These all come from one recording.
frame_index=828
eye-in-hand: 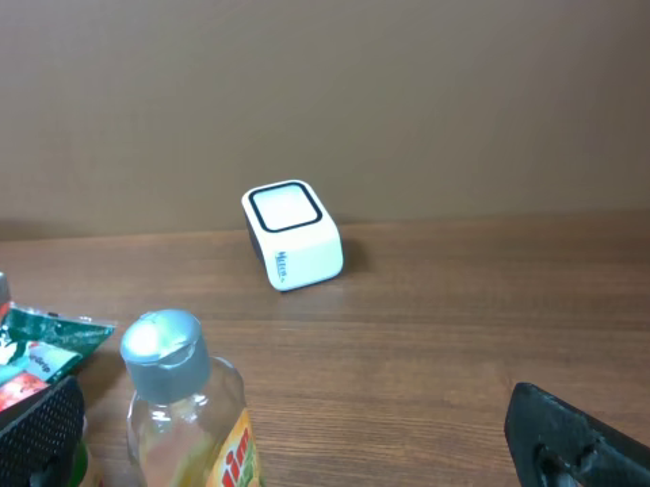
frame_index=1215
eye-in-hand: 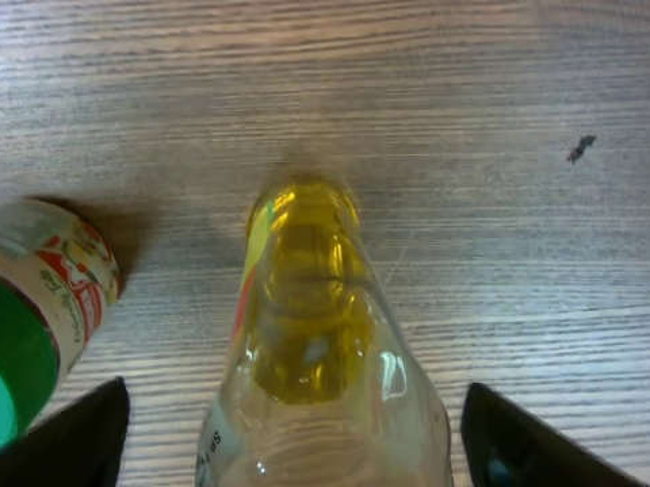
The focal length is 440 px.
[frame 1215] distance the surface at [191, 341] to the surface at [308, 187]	9 cm.
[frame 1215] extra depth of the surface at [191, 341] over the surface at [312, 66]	4 cm.
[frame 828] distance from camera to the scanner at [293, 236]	48 cm.
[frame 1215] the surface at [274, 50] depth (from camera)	16 cm.
